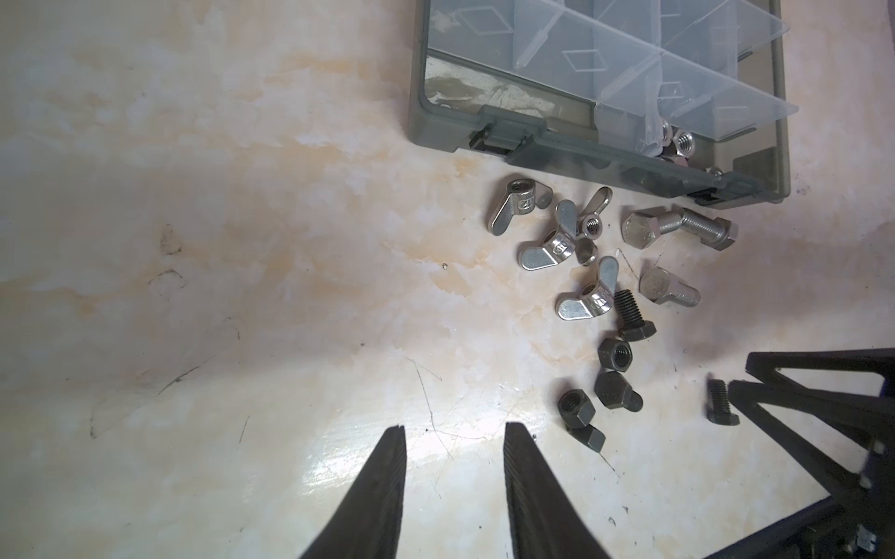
Q: How far back from the lens is the wing nuts? In mm, please. No need to be exact. Just the number.
A: 198
Q: Given the gripper's current pointing direction, how far ahead of the fingertips is the case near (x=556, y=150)? In mm, please. No need to be exact. Just the number.
A: 129
Q: How far is the case laterally from where the fingertips are? In mm, please. No need to be exact. Just the number. Count right as positive.
A: 62
Q: how much left or right till im lined up with the wing nuts
In mm, please. No need to be exact. Just the number. Positive means right.
A: 46
Q: On the wrist camera, does the arm need to shift up or down to be pointed dead at the wing nuts?
A: up
